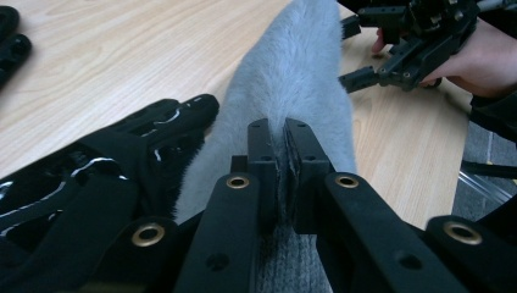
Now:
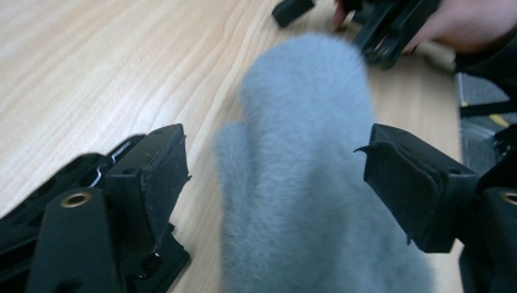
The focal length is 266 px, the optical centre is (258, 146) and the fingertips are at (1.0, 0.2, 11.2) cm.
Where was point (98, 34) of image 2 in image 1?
[188, 19]
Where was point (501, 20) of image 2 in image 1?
[510, 72]
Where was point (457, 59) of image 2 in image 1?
[473, 101]
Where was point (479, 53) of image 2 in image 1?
[490, 97]
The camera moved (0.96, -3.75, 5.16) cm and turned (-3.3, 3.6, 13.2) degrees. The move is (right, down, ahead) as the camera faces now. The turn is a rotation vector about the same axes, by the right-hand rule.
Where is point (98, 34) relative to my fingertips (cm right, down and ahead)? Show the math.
In image 1: (188, 19)
Lens distortion: small
Without the rotation = (188, 19) rotated by (3.3, -3.6, -13.2) degrees = (137, 19)
Parallax in x = 137 - 98 = 39 px
Pixels from centre = 137 - 258 = -121 px
Depth = (focal length * move right - pixels from centre * move ahead) / parallax = (266 * 0.96 - (-121) * 5.16) / 39 = (255.36 - (-624.36)) / 39 = 879.72 / 39 = 22.6 cm
Right of the camera ≈ -13.9 cm
Down from the camera ≈ -9.6 cm
From the fingertips = (right, down, depth) - fingertips = (-13.9, -9.6, 22.6) - (1.0, 0.2, 11.2) = (-14.9, -9.8, 11.4) cm
Is that point where the fingertips would close? no
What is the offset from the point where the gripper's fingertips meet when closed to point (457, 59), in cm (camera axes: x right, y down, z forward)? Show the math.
In image 1: (473, 101)
Lens distortion: small
Without the rotation = (473, 101) rotated by (3.3, -3.6, -13.2) degrees = (433, 43)
Parallax in x = 433 - 457 = -24 px
Pixels from centre = 433 - 258 = 175 px
Depth = (focal length * move right - pixels from centre * move ahead) / parallax = (266 * 0.96 - 175 * 5.16) / (-24) = (255.36 - 903) / (-24) = -647.64 / (-24) = 27.0 cm
Right of the camera ≈ 20.5 cm
Down from the camera ≈ -9.0 cm
From the fingertips = (right, down, depth) - fingertips = (20.5, -9.0, 27.0) - (1.0, 0.2, 11.2) = (19.5, -9.2, 15.8) cm
Is that point where the fingertips would close? no
